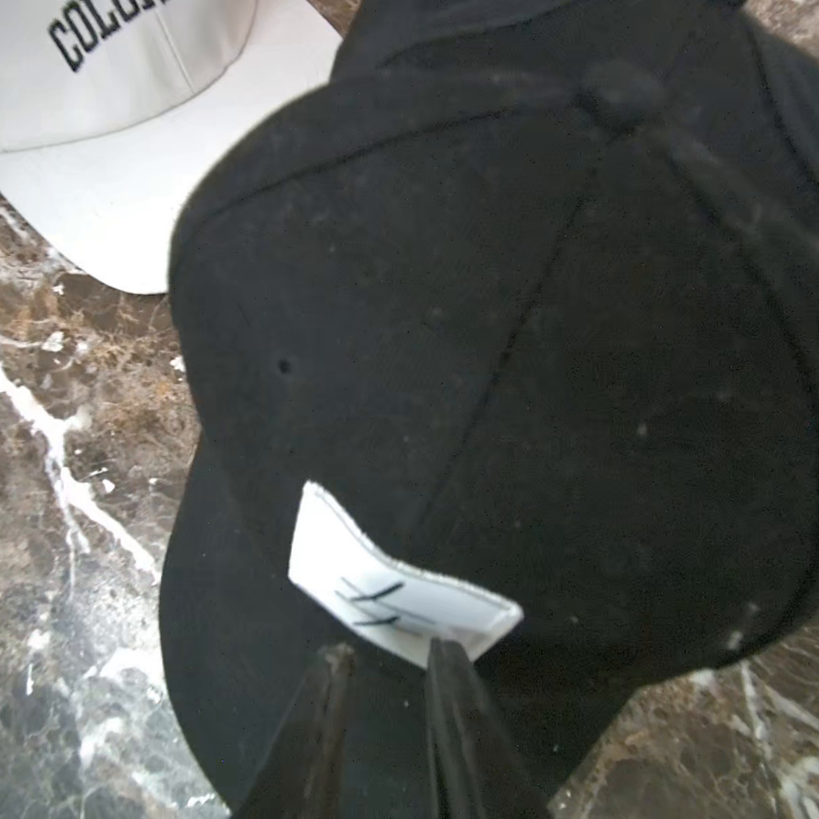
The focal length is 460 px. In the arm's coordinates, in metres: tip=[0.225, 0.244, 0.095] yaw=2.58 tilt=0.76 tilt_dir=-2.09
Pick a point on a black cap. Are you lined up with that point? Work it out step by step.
Black cap: pixel (585, 353)
Going straight down, the gripper lands at: (400, 616)
Gap right in the image ≈ 0.037 m
Gap up in the image ≈ 0.054 m
Image right, in the arm's axes = (cos(yaw), sin(yaw)) = (cos(2.58), sin(2.58)) = (-0.846, 0.533)
Image up, in the arm's axes = (-sin(yaw), cos(yaw)) = (-0.533, -0.846)
Move = gap right · image right + gap up · image up = 0.037 · (-0.846, 0.533) + 0.054 · (-0.533, -0.846) = (-0.060, -0.026) m
Target = tip + move = (0.225, 0.244) + (-0.060, -0.026) = (0.165, 0.218) m
Distance to move = √((-0.060)² + (-0.026)²) = 0.065 m
Lined up (within 0.02 m)? 0.065 ≥ 0.02, so no
